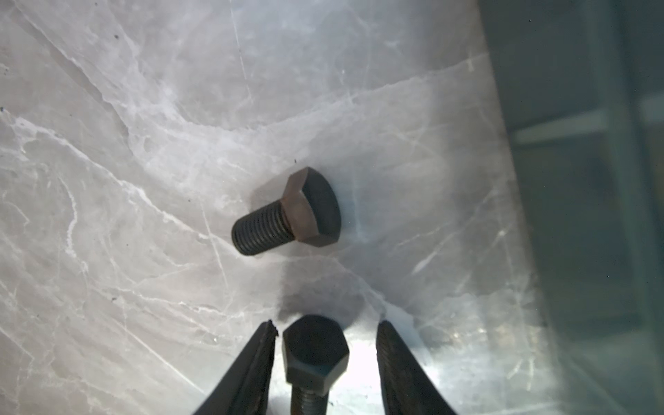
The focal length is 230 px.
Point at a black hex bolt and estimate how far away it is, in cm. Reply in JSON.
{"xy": [316, 352], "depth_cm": 8.4}
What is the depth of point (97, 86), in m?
0.112
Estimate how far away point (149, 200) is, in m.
0.114
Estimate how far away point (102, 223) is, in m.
0.122
